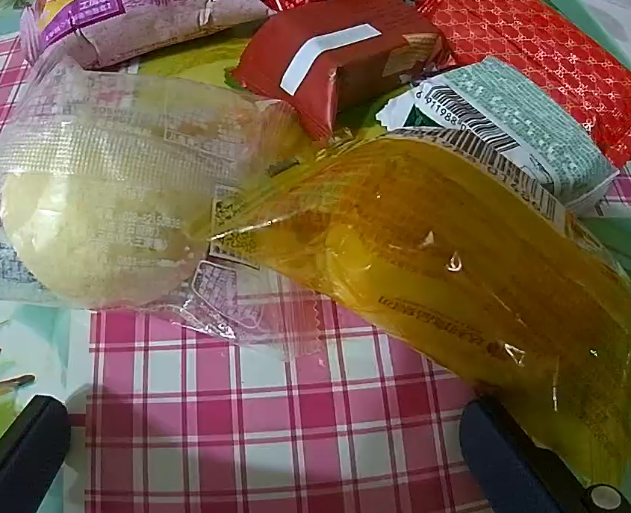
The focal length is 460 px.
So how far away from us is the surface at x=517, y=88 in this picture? About 14.8 cm
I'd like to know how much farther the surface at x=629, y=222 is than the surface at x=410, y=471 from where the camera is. About 5.5 cm
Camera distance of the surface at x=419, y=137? About 9.2 cm
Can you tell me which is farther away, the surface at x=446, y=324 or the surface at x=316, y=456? The surface at x=316, y=456
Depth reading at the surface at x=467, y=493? About 10.3 cm
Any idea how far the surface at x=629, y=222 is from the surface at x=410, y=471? About 14.0 cm
